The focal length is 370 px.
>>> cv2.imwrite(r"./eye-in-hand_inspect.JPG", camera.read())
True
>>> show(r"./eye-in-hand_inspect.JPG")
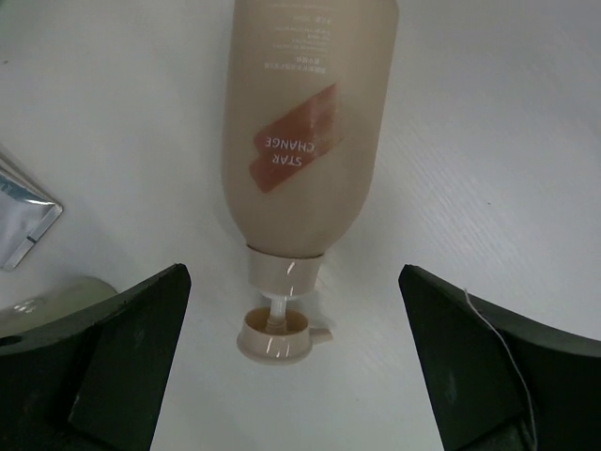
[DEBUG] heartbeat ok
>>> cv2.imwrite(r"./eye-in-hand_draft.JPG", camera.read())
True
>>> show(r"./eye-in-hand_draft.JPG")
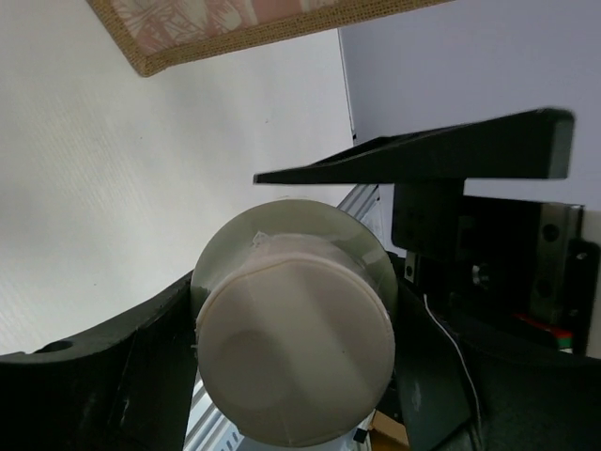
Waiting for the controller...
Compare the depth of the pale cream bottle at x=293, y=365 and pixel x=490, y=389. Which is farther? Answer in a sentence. Comparing the pale cream bottle at x=293, y=365 with pixel x=490, y=389, the object at greater depth is the pale cream bottle at x=293, y=365.
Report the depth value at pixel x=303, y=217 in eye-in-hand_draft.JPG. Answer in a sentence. The range from the camera to pixel x=303, y=217 in eye-in-hand_draft.JPG is 12.0 centimetres.
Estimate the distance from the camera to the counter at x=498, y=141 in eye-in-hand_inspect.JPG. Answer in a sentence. The range from the camera to the counter at x=498, y=141 in eye-in-hand_inspect.JPG is 21.9 centimetres.
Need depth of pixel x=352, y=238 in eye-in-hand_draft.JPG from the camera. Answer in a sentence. The camera is separated from pixel x=352, y=238 in eye-in-hand_draft.JPG by 12.0 centimetres.
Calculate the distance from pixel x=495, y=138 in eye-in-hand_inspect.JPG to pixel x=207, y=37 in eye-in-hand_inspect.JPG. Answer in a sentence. Pixel x=495, y=138 in eye-in-hand_inspect.JPG and pixel x=207, y=37 in eye-in-hand_inspect.JPG are 19.2 centimetres apart.
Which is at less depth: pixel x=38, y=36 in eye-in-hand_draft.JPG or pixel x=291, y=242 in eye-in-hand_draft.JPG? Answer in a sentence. Between pixel x=291, y=242 in eye-in-hand_draft.JPG and pixel x=38, y=36 in eye-in-hand_draft.JPG, the nearer to the camera turns out to be pixel x=291, y=242 in eye-in-hand_draft.JPG.
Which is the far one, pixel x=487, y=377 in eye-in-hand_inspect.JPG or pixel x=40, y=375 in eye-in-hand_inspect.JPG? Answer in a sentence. Of pixel x=487, y=377 in eye-in-hand_inspect.JPG and pixel x=40, y=375 in eye-in-hand_inspect.JPG, the one sitting further away is pixel x=487, y=377 in eye-in-hand_inspect.JPG.
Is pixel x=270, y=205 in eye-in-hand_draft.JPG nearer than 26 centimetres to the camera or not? Yes
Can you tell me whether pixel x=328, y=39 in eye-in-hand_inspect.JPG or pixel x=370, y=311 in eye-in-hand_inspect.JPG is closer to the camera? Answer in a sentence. Out of pixel x=328, y=39 in eye-in-hand_inspect.JPG and pixel x=370, y=311 in eye-in-hand_inspect.JPG, closest to the camera is pixel x=328, y=39 in eye-in-hand_inspect.JPG.
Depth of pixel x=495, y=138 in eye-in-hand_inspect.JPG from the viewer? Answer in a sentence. Looking through the camera, pixel x=495, y=138 in eye-in-hand_inspect.JPG is about 21.9 centimetres away.
